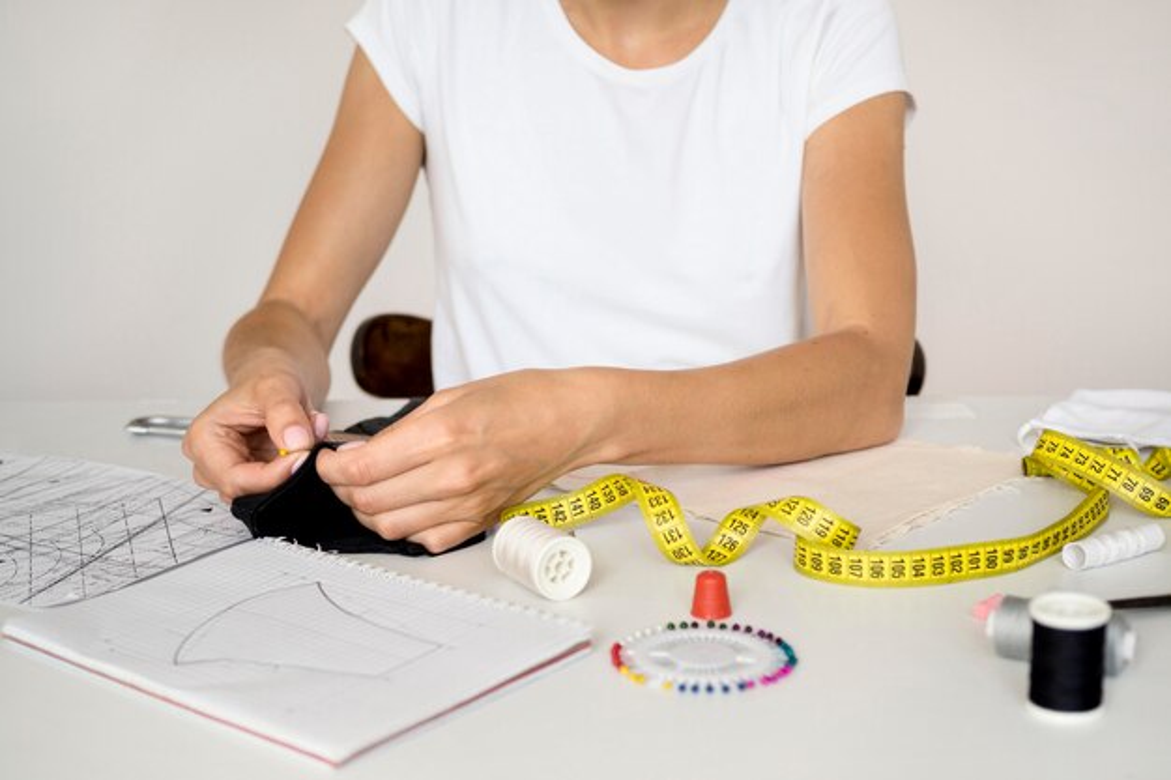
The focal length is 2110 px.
What is the maximum extent of the blue thread spool near (1067, 653)?
Answer:
Roughly 2 inches.
Okay, the black chair near (406, 354) versus the white thread spool near (1113, 547): which one's closer to the camera?
Answer:
I'd say the white thread spool.
Quick one: is the gray thread spool near (1020, 635) under 2 inches wide? Return a boolean.
Answer:
true
What size is the white thread spool near (1113, 547) along its longest edge?
Answer:
Estimated 2 inches.
What's the distance from my viewpoint to the gray thread spool near (1020, 635)?
Answer:
It's about 38 inches away.
Tell me how far it is between the blue thread spool near (1067, 653) and the black chair near (406, 354).
Answer:
I'd say 38 inches.
